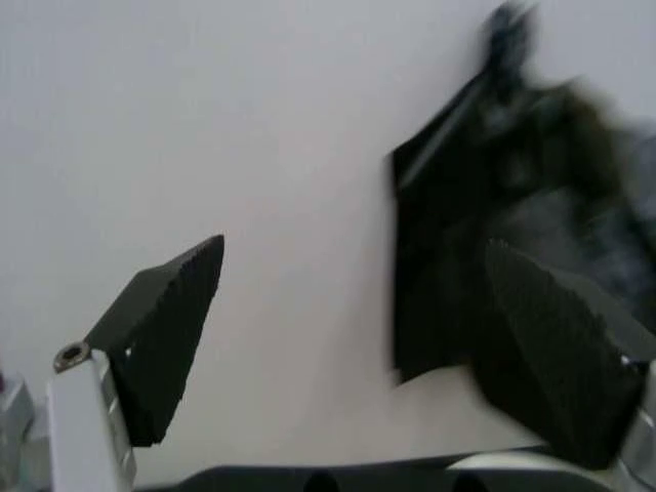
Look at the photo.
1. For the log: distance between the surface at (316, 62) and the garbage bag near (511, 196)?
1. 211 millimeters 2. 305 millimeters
2
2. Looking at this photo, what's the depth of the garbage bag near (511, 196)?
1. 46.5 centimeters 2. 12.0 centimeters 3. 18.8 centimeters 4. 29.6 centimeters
1
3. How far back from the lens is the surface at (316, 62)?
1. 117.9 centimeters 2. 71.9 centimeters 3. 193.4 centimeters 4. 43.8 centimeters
4
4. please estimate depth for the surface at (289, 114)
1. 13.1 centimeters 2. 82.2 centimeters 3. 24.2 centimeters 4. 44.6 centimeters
4
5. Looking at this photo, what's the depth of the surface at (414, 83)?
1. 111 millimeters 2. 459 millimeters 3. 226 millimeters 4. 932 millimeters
2
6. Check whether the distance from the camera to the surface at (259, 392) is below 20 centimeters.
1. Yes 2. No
2
